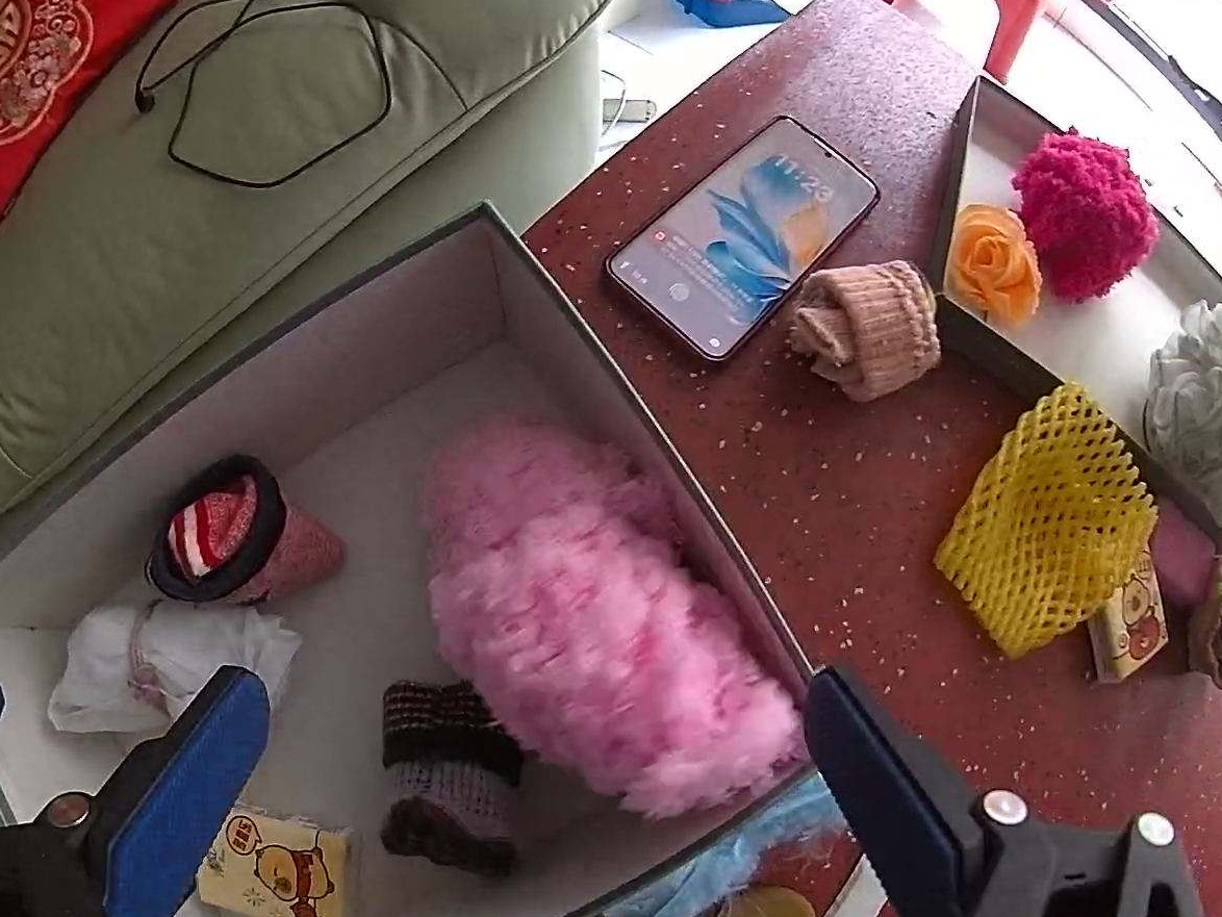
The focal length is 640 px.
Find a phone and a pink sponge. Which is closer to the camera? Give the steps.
Phone: pixel (733, 247), depth ~ 28.2 cm
Pink sponge: pixel (616, 669), depth ~ 16.2 cm
Comparison: 16.2 < 28.2
Closer to the camera: pink sponge
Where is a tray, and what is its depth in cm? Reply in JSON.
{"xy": [1068, 350], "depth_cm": 26.3}
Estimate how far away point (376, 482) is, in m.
0.274
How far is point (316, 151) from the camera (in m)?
0.444
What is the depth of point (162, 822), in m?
0.068
